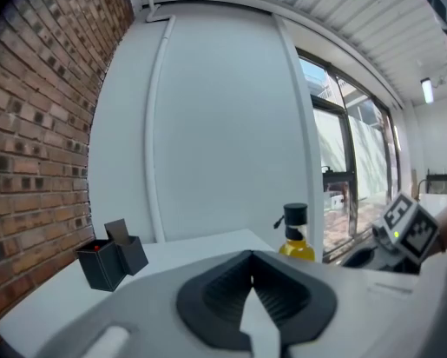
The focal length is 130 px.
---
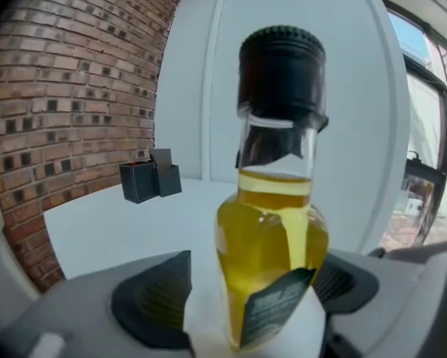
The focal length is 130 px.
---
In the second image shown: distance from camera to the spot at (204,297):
12.8 centimetres.
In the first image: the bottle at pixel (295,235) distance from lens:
14.2 centimetres.
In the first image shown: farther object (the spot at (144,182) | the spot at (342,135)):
The spot at (342,135).
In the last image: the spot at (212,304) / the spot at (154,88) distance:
99.2 centimetres.
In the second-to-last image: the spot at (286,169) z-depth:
67.3 centimetres.
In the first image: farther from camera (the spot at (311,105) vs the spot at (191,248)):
The spot at (311,105).
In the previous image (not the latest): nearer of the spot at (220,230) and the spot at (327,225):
The spot at (220,230).
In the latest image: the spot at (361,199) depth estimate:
37.8 centimetres.
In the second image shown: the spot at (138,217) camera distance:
30.6 centimetres.
